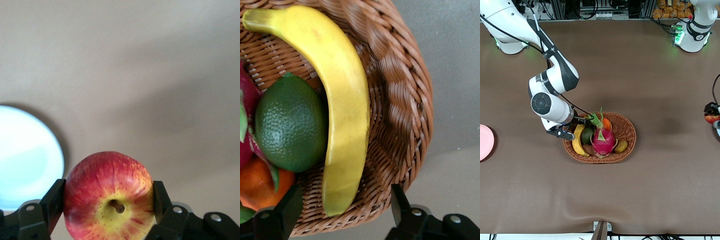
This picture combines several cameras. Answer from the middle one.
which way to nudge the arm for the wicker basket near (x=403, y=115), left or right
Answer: Going by the photo, right.
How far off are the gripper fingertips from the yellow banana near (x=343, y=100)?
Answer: Approximately 77 mm.
